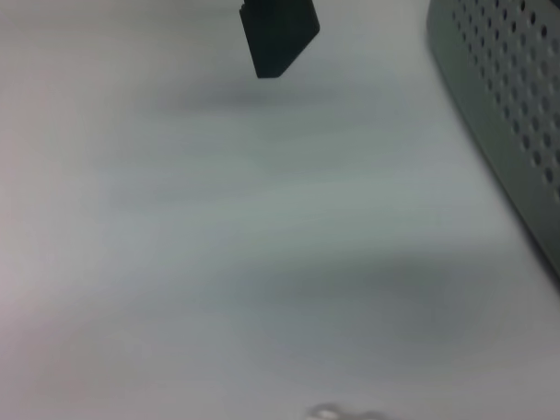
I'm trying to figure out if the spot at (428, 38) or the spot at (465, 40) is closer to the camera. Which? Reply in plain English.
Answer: That would be the spot at (465, 40).
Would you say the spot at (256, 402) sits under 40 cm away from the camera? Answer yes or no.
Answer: yes
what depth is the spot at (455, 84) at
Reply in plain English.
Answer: Roughly 30.9 cm from the viewpoint.
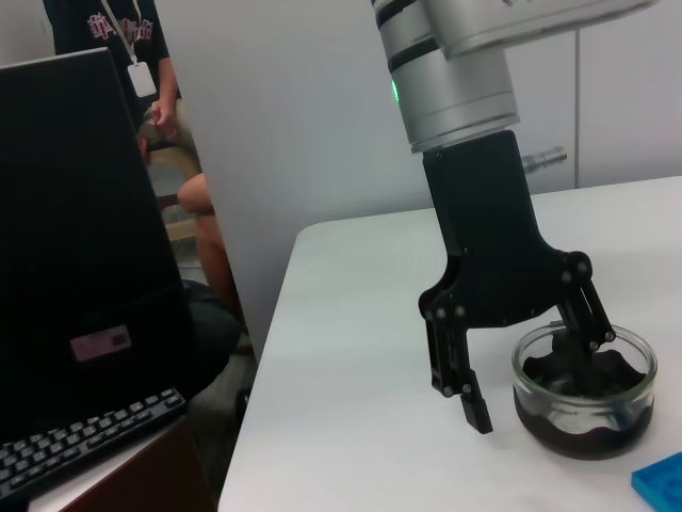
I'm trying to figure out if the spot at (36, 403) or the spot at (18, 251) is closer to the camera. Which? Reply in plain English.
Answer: That would be the spot at (18, 251).
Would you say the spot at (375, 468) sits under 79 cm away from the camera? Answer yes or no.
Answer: yes
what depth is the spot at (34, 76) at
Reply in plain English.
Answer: Roughly 46.2 cm from the viewpoint.
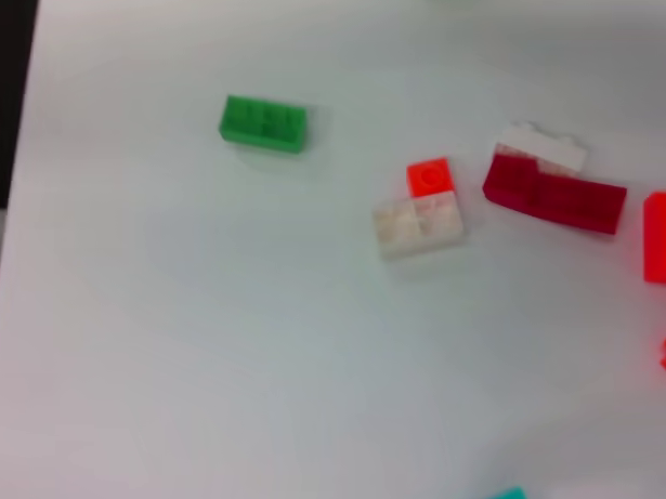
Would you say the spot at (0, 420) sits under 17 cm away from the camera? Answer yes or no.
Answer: no
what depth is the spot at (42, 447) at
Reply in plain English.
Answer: Roughly 23.8 cm from the viewpoint.
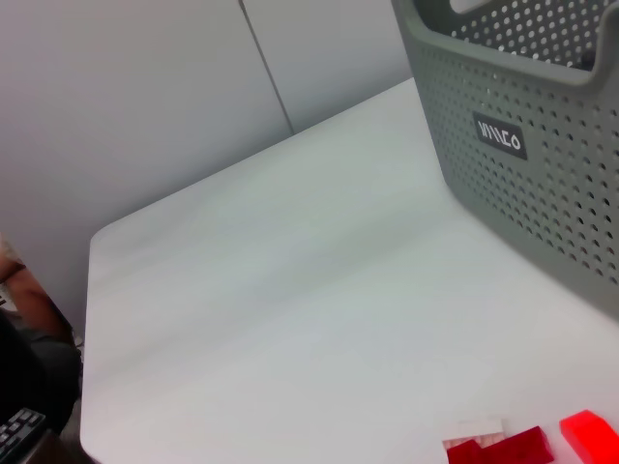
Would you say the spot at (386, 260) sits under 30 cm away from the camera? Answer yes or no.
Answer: no
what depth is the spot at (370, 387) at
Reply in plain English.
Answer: Roughly 37.5 cm from the viewpoint.
